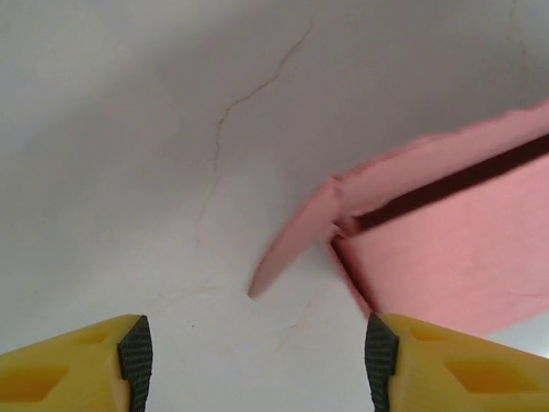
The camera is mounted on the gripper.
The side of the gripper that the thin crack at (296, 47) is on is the right.
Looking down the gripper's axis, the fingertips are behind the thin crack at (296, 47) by 6.6 inches.
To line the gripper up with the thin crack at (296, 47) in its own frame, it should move 0.8 inches to the right and 1.3 inches up.
